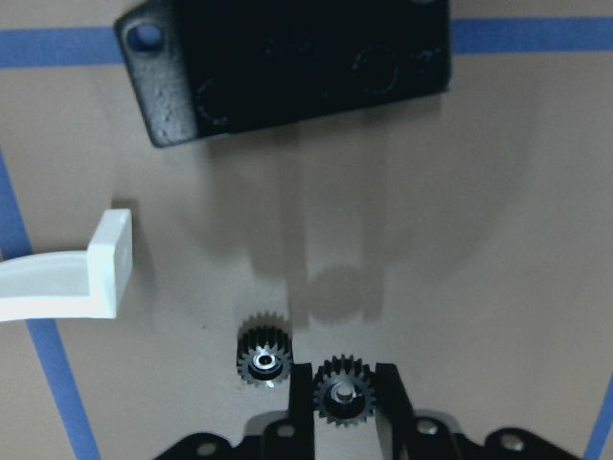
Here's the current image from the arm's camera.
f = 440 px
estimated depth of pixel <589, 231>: 17 centimeters
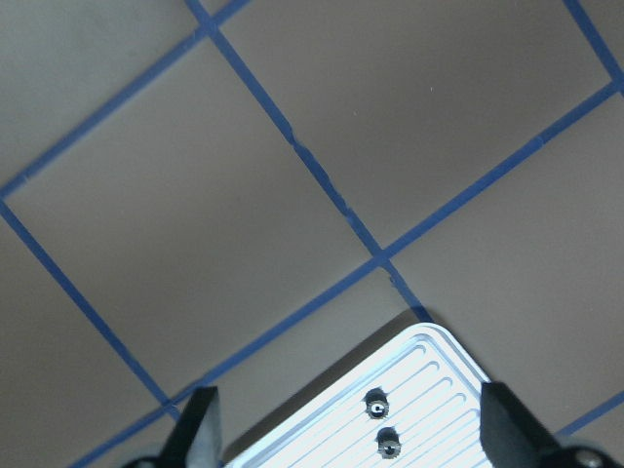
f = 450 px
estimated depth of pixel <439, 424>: 42 centimeters
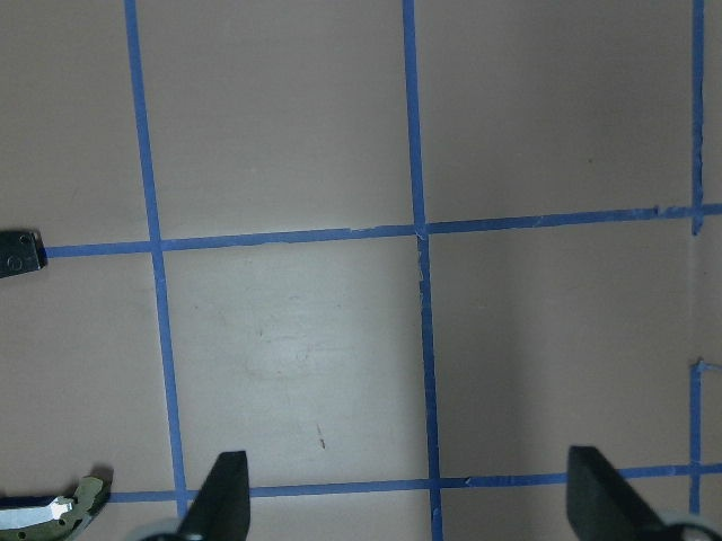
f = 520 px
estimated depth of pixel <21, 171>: 47 centimeters
